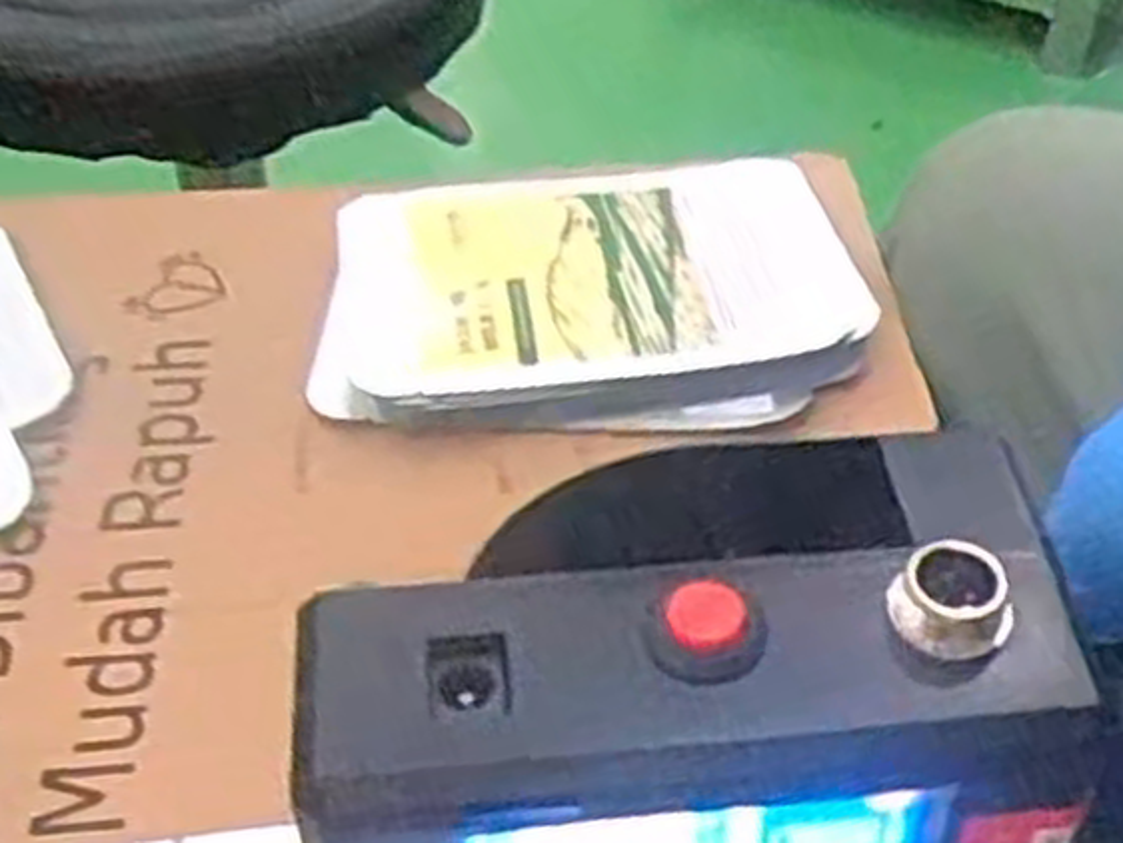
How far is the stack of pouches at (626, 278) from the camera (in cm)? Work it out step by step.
Opposite edges: (328, 306), (879, 306)
Actual size ≈ 15.1 cm
Size in the image = 879 - 328 = 551 px
Focal length ≈ 1520 px
Depth = focal length · actual size / size in the image = 1520 · 15.1 / 551 = 41.7 cm
